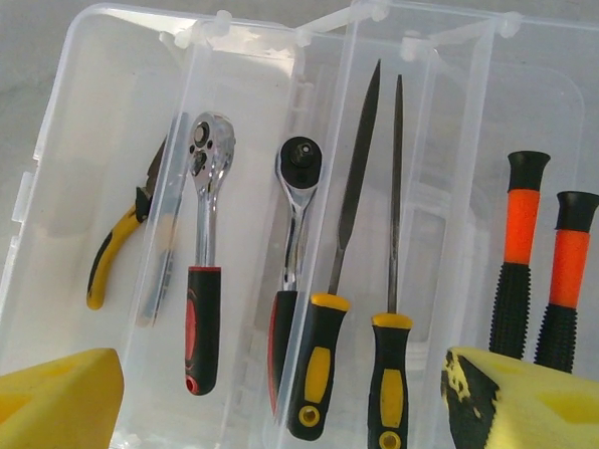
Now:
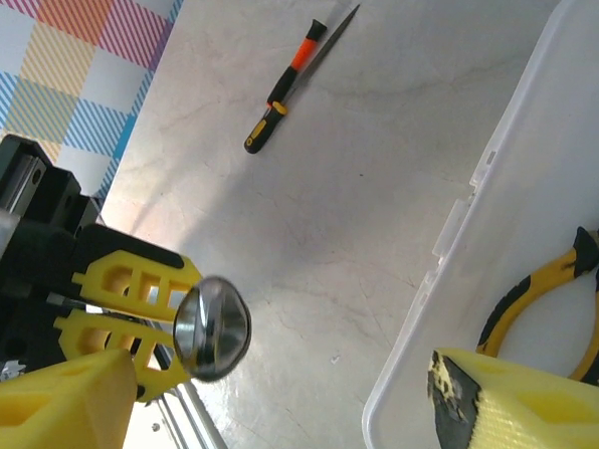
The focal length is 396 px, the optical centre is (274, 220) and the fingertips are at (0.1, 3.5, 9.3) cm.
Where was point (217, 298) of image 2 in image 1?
out of view
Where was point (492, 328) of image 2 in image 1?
[93, 278]
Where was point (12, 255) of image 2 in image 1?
out of view
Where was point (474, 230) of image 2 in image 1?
[47, 196]
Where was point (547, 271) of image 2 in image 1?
[121, 222]
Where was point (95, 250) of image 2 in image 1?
out of view
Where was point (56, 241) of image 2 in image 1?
out of view
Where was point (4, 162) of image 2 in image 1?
out of view
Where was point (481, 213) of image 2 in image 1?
[52, 181]
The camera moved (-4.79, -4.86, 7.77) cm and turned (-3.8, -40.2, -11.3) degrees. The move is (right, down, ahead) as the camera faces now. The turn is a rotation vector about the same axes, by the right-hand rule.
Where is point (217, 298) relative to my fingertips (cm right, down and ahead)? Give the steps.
Match in image 1: out of view, so can't triangulate
Depth by eye ≈ 12.2 cm
Right of the camera = (x − centre x) × depth ÷ focal length = (217 − 274) × 12.2 ÷ 396 = -1.8 cm
Down from the camera = (y − centre y) × depth ÷ focal length = (298 − 220) × 12.2 ÷ 396 = 2.4 cm
Offset = (right, down, depth) − fingertips = (-1.8, 2.4, 12.2) − (0.1, 3.5, 9.3) = (-1.9, -1.1, 2.9) cm
Is that point where the fingertips would close? no
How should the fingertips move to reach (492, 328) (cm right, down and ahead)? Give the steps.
Match in image 1: (93, 278)
Lens distortion: small
Corrected for the turn = (93, 278) rotated by (3.8, 40.2, 11.3) degrees = (379, 241)
Shift in x = 379 − 492 = -113 px
Pixels from centre = 379 − 274 = 105 px
Depth = (focal length × move right − pixels from centre × move ahead) ÷ shift = (396 × (-4.79) − 105 × 7.77) ÷ (-113) = (-1896.84 − 815.85) ÷ (-113) = -2712.69 ÷ (-113) = 24.0 cm
Right of the camera ≈ 13.3 cm
Down from the camera ≈ 6.7 cm
Offset = (right, down, depth) − fingertips = (13.3, 6.7, 24.0) − (0.1, 3.5, 9.3) = (13.2, 3.2, 14.7) cm
Is that point where the fingertips would close? no
